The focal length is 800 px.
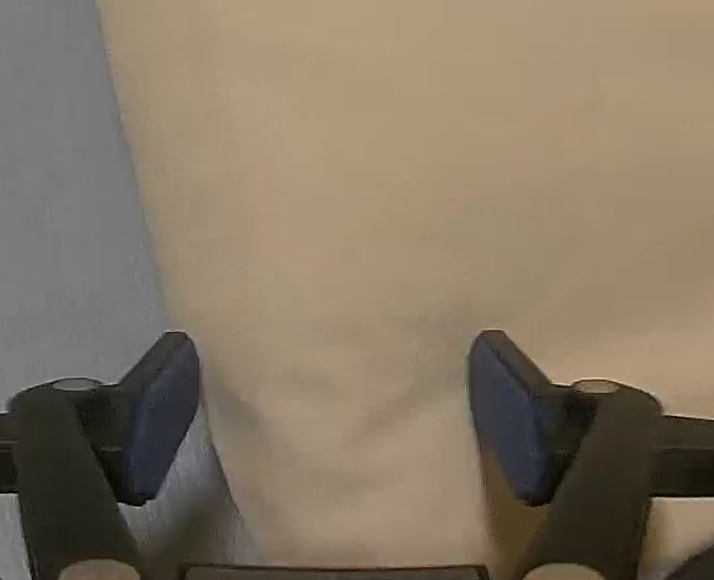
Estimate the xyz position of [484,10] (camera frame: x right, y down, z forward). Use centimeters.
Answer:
(3.0, -6.4, 17.3)

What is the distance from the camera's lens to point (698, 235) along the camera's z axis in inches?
6.85

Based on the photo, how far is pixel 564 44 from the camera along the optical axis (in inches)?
6.93

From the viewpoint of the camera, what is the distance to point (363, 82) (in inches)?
6.51

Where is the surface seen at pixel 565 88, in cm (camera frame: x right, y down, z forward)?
(4.8, -4.5, 17.4)

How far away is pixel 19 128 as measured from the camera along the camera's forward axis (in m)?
0.232

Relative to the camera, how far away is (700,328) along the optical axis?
0.169 metres

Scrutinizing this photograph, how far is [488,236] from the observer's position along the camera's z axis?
158 mm

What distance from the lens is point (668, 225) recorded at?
0.565ft

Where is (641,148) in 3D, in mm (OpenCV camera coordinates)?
(67, -32, 175)

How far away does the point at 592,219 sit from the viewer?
0.546 feet

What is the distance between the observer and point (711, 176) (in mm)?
179

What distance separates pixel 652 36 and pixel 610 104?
2.6cm
